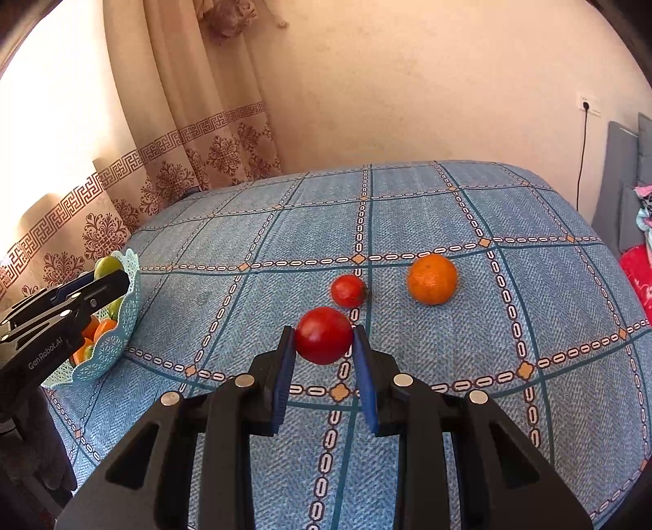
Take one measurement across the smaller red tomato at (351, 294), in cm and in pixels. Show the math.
Physical size ≈ 2.8 cm
Edges: (335, 278), (361, 304)
Size in the image = √((361 − 335)² + (304 − 278)²) = 37 px
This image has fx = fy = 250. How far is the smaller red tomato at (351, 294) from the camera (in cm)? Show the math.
Distance = focal length × physical size / size in the image = 250 × 2.8 / 37 = 18.9 cm
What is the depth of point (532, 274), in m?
0.16
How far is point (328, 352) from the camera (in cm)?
10.9
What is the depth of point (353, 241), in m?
0.26
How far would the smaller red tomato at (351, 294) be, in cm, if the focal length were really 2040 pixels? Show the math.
Distance = focal length × physical size / size in the image = 2040 × 2.8 / 37 = 154.4 cm
